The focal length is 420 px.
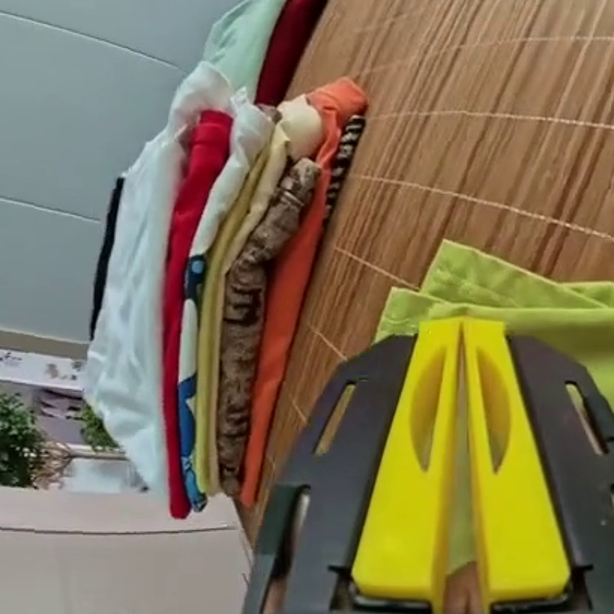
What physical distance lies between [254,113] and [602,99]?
0.776 ft

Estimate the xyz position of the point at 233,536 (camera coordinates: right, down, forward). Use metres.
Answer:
(-0.414, 1.038, 1.843)

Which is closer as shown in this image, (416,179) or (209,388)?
(416,179)

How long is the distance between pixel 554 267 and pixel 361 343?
0.139m

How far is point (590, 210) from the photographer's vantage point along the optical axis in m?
0.141

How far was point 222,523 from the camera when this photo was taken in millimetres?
1903

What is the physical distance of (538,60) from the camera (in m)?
0.177

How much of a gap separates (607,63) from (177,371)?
0.344 metres

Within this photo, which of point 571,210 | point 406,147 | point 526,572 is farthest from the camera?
point 406,147

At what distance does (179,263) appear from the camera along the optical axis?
32.1 cm

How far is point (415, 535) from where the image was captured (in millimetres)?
61

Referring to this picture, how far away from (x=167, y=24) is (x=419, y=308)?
1386 mm

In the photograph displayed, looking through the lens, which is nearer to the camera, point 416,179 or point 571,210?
point 571,210

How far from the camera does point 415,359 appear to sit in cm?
9.9

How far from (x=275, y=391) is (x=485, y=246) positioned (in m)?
0.232

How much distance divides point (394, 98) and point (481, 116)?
10.7cm

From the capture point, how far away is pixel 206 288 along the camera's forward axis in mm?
319

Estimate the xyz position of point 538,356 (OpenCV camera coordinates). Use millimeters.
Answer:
(55, 11, 89)

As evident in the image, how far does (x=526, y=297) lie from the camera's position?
149mm

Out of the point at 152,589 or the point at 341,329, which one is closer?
the point at 341,329

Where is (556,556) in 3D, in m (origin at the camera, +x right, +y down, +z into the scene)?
(0.036, 0.039, 0.049)

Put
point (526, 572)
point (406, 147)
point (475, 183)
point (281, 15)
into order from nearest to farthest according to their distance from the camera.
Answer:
1. point (526, 572)
2. point (475, 183)
3. point (406, 147)
4. point (281, 15)

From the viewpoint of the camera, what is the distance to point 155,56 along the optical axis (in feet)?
3.886
